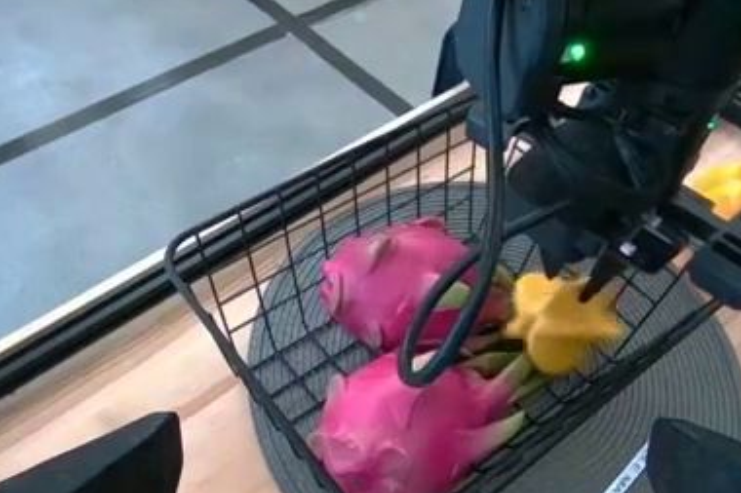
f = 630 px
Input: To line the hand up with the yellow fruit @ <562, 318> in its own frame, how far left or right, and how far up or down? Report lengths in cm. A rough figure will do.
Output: It's 11 cm right and 7 cm down in the gripper's frame.
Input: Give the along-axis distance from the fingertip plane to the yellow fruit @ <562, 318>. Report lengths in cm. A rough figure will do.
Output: It's 30 cm.
